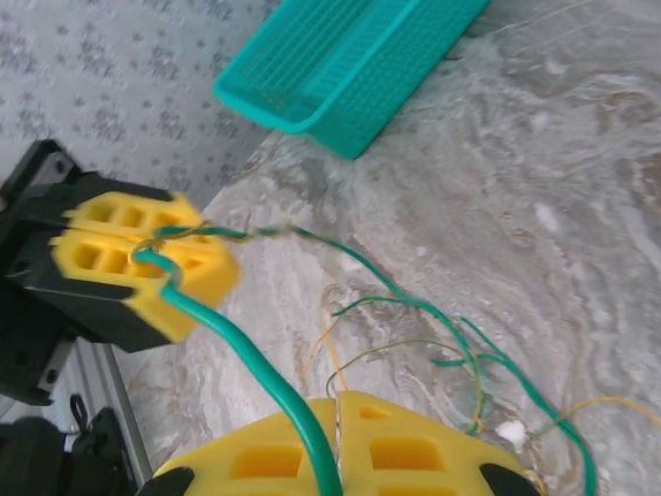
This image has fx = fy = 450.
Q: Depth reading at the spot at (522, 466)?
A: about 30.3cm
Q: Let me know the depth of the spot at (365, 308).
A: about 43.6cm
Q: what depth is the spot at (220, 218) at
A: about 64.7cm
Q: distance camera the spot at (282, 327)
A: about 48.2cm
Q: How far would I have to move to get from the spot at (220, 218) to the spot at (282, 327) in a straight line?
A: about 23.5cm
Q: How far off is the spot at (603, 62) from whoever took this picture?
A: about 42.5cm
